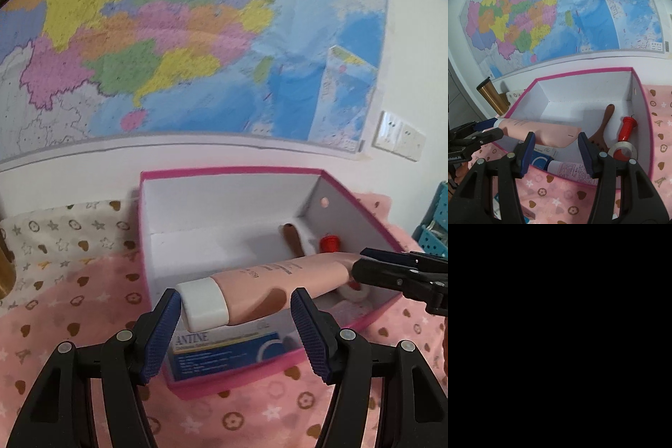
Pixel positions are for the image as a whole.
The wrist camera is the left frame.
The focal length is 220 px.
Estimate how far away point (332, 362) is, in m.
0.062
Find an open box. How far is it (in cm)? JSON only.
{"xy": [232, 170], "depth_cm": 29.1}
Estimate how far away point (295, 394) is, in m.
0.180
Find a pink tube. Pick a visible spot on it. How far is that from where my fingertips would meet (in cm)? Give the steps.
Where the fingertips would meet: at (235, 292), depth ~ 13.1 cm
Pink tube: at (264, 288), depth ~ 12.6 cm
Ahead = object depth - fingertip depth = 12.6 - 13.1 = -0.5 cm
Right of the fingertips ~ 1.7 cm
Down from the fingertips ~ -0.4 cm
Distance = sqrt(ahead**2 + right**2 + down**2) = sqrt((-0.5)**2 + 1.7**2 + (-0.4)**2) = 1.8 cm
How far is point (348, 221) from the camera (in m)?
0.313
